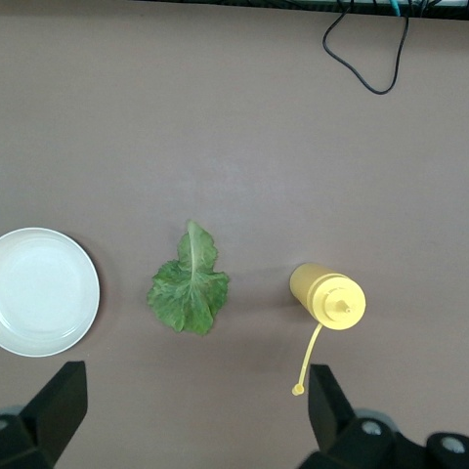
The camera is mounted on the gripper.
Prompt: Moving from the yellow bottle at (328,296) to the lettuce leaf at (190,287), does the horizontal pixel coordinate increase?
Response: No.

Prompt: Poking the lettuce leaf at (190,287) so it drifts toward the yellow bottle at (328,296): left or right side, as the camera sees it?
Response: Left.

